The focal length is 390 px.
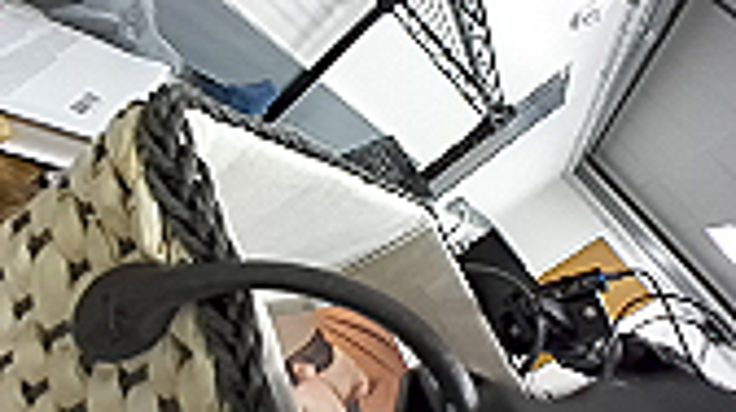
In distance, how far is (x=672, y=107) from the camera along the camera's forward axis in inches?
95.53

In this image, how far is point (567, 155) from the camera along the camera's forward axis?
131.67 inches

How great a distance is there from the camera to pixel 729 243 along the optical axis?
2.85 meters

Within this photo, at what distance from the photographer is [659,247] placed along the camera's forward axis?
144.63 inches

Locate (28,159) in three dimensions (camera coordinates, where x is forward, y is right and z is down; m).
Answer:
(0.313, -0.268, -0.046)

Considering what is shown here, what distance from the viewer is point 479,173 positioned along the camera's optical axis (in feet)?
7.58

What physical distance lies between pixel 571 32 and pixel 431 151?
2.092 ft

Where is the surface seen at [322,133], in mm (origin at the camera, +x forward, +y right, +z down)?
(1013, -105, -214)

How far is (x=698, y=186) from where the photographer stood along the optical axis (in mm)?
2736

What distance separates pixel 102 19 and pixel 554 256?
4342mm

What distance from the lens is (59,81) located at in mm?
342

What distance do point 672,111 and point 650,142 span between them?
20.50 inches

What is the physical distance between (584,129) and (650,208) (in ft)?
5.12

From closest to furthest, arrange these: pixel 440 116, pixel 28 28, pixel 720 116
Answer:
pixel 28 28 < pixel 440 116 < pixel 720 116

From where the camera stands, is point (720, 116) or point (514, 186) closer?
point (720, 116)

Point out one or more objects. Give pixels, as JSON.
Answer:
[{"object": "black loop handle", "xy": [273, 278]}]

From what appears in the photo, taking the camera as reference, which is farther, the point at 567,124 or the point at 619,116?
the point at 619,116

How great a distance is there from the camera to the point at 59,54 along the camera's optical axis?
36.7 centimetres
